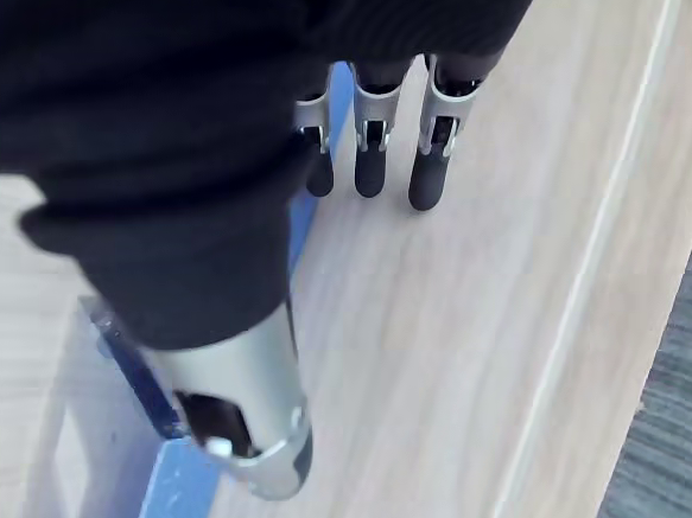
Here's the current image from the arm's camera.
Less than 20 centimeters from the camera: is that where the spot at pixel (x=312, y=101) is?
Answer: Yes.
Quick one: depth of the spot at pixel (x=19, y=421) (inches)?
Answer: I'd say 11.9 inches.
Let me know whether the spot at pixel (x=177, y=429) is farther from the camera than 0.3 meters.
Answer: No.
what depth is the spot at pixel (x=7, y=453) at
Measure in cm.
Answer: Its depth is about 30.0 centimeters.
